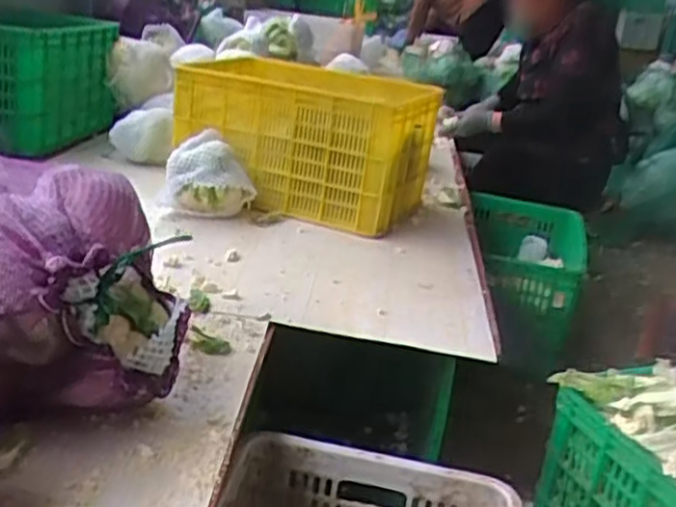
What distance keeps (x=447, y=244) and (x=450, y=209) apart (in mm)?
267

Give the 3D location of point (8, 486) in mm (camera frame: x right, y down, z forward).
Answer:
(-317, 224, 699)

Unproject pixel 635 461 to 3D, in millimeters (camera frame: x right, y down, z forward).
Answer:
(413, 288, 1058)

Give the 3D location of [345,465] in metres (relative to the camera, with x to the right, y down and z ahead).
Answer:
(0.010, 0.278, 0.980)

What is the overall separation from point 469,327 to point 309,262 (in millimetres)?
312

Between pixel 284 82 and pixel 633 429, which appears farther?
pixel 284 82

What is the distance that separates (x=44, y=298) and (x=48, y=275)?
2.2 centimetres

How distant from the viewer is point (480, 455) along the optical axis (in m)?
1.555

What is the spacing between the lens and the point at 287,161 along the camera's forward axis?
5.202 ft

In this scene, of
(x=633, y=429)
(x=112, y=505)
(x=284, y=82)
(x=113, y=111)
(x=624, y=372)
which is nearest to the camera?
(x=112, y=505)

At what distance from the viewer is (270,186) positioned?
1.639m

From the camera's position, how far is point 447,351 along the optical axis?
1142 millimetres

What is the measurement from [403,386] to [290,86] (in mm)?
651

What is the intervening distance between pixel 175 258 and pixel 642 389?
0.779 m

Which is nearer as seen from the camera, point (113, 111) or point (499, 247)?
point (113, 111)

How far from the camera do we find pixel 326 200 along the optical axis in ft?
5.077

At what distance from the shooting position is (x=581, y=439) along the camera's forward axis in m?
1.178

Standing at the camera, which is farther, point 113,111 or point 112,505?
point 113,111

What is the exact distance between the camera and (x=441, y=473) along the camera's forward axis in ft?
3.150

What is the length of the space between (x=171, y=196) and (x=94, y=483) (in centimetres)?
85.9

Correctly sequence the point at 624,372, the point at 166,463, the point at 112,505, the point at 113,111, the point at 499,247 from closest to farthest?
the point at 112,505
the point at 166,463
the point at 624,372
the point at 113,111
the point at 499,247

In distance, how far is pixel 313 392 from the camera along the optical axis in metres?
1.432

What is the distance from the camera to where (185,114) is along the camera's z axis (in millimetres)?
1713
